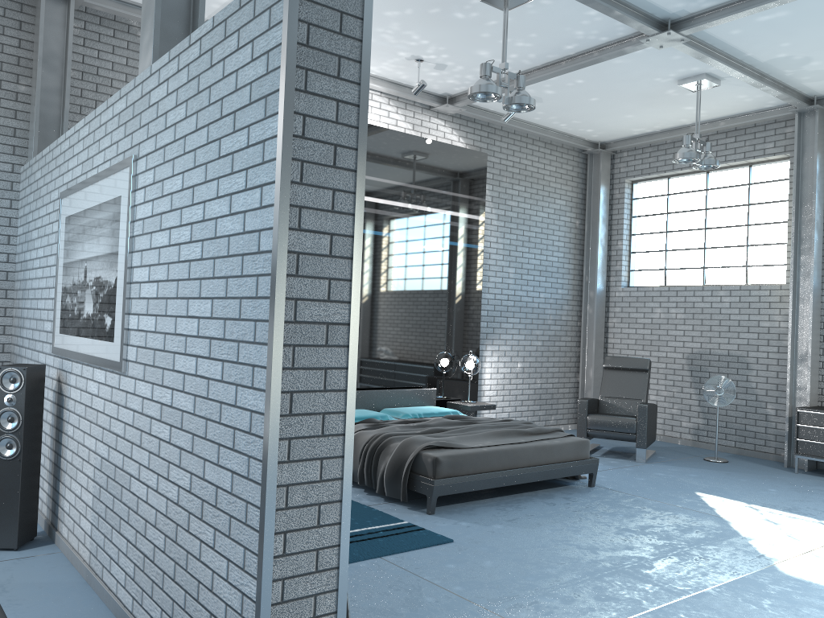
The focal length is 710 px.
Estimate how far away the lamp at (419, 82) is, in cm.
711.9
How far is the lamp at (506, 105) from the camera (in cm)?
791.4
